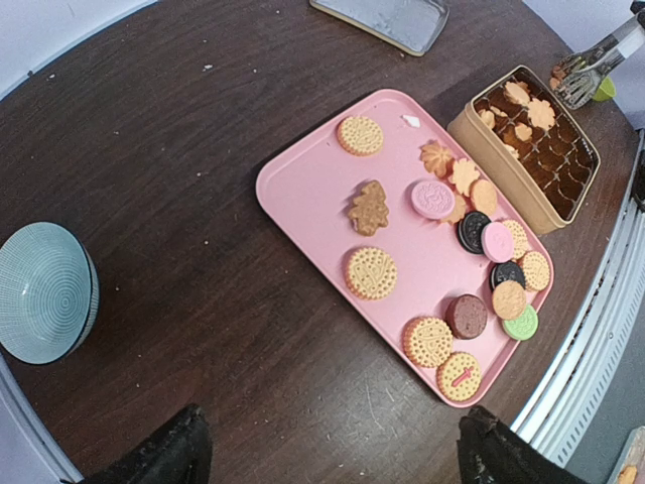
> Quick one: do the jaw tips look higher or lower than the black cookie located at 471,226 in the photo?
lower
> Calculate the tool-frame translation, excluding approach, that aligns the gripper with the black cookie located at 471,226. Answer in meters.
0.14 m right, then 0.03 m down
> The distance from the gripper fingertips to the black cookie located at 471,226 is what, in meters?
about 0.29 m
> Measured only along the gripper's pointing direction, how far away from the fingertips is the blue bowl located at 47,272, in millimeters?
about 128 mm
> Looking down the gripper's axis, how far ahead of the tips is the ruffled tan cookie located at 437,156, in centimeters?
about 30 cm
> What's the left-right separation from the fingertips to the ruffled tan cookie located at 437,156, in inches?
4 in right
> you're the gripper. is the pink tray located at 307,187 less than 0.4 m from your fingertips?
yes
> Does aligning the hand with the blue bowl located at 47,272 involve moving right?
no
